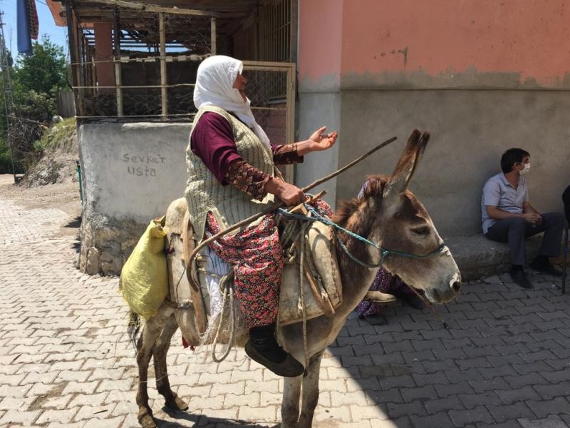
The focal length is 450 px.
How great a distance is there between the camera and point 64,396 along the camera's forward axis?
3.60 metres

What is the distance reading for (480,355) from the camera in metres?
4.13

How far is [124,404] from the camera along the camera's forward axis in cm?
350

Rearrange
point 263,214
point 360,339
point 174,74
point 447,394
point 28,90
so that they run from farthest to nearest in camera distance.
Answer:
point 28,90 > point 174,74 > point 360,339 > point 447,394 > point 263,214

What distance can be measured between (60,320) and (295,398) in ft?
11.6

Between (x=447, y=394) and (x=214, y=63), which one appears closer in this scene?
(x=214, y=63)

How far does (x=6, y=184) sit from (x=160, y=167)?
60.5 feet

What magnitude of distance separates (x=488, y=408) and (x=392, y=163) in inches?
120

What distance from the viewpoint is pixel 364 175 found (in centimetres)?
557

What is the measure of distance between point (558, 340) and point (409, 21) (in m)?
3.80

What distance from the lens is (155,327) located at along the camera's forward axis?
3.09 metres

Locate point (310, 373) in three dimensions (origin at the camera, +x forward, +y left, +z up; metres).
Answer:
(2.75, -0.15, -0.97)

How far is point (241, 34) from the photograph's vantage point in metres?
10.9

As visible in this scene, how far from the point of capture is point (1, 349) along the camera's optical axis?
439 cm

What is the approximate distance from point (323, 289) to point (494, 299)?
3.66m

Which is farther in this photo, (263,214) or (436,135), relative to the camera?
(436,135)

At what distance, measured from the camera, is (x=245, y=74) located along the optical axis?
753 centimetres

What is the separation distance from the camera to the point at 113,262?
6.30m

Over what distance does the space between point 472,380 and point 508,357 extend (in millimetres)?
584

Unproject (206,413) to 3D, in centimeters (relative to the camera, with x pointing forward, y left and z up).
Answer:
(338, 59, -150)

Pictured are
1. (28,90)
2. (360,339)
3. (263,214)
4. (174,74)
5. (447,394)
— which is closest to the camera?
(263,214)

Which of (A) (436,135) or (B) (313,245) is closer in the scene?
(B) (313,245)

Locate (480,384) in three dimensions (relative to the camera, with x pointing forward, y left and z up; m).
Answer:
(3.67, -1.59, -1.39)
